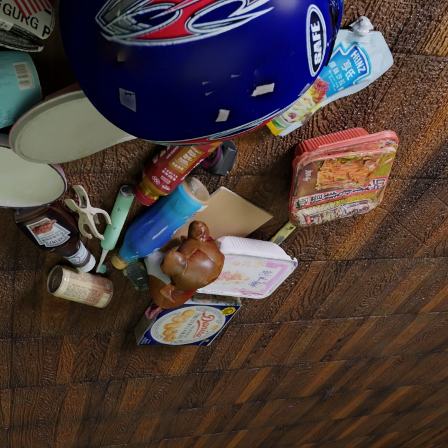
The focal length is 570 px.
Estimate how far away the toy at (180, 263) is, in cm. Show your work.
Opposite edges: (145, 314), (224, 255)
Physical size ~ 17.5 cm
Size in pixels = sqrt((224 - 145)**2 + (314 - 255)**2) = 99 px
Distance = focal length * physical size / size in pixels = 570 * 17.5 / 99 = 100.8 cm
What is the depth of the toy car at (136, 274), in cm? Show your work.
Opposite edges: (131, 262), (144, 290)
Physical size ~ 6.0 cm
Size in pixels = sqrt((144 - 131)**2 + (290 - 262)**2) = 31 px
Distance = focal length * physical size / size in pixels = 570 * 6.0 / 31 = 110.3 cm
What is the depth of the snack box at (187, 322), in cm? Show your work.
Opposite edges: (136, 343), (240, 299)
Physical size ~ 24.5 cm
Size in pixels = sqrt((240 - 136)**2 + (343 - 299)**2) = 113 px
Distance = focal length * physical size / size in pixels = 570 * 24.5 / 113 = 123.6 cm
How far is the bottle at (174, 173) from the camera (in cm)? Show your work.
Opposite edges: (147, 205), (214, 142)
Physical size ~ 13.7 cm
Size in pixels = sqrt((214 - 147)**2 + (205 - 142)**2) = 92 px
Distance = focal length * physical size / size in pixels = 570 * 13.7 / 92 = 84.9 cm
